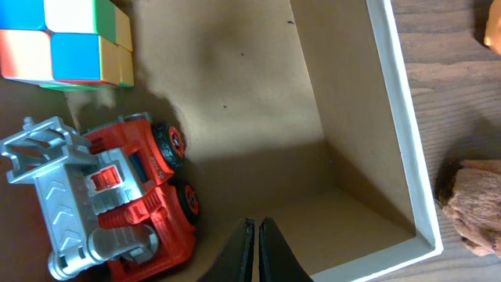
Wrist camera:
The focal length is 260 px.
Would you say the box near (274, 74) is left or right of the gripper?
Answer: right
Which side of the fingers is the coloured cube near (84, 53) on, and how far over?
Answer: left: 90 mm
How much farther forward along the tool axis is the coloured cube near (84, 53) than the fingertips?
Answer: 73 mm
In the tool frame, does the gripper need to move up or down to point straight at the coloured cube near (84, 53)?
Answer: up
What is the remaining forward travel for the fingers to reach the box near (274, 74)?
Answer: 130 mm
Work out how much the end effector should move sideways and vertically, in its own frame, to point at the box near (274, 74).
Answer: right: 18 mm / up: 32 mm
